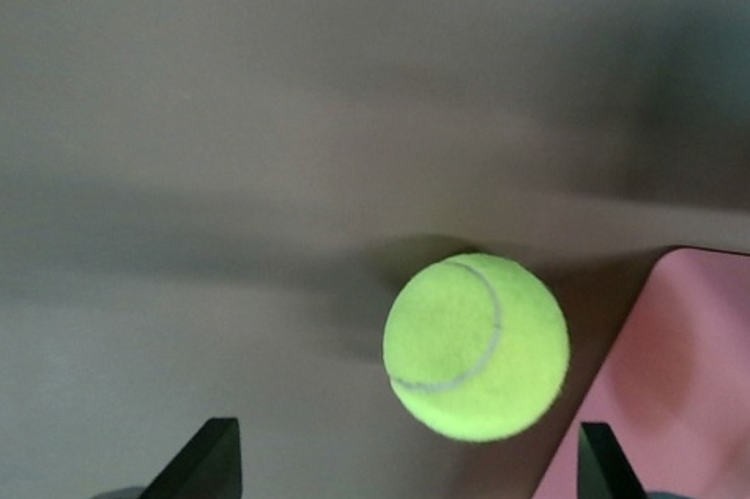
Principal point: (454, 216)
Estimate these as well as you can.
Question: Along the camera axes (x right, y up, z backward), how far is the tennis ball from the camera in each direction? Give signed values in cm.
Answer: (0.7, -4.2, -19.6)

